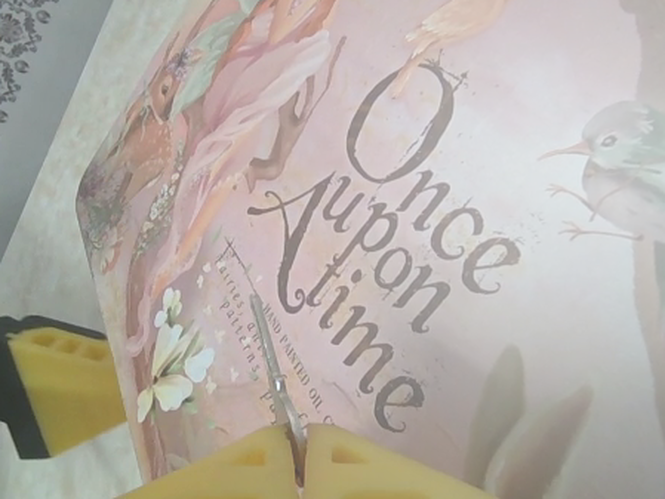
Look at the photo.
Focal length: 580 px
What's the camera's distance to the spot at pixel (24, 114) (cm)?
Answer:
approx. 62.5 centimeters
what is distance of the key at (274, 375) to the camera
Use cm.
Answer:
approx. 12.5 centimeters
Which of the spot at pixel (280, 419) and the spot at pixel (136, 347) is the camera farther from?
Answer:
the spot at pixel (136, 347)
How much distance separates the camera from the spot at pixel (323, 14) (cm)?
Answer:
approx. 15.0 centimeters
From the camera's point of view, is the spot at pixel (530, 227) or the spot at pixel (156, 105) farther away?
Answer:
the spot at pixel (156, 105)
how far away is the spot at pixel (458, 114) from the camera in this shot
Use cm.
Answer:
approx. 11.1 centimeters
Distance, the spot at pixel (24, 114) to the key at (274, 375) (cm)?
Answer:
approx. 62.7 centimeters
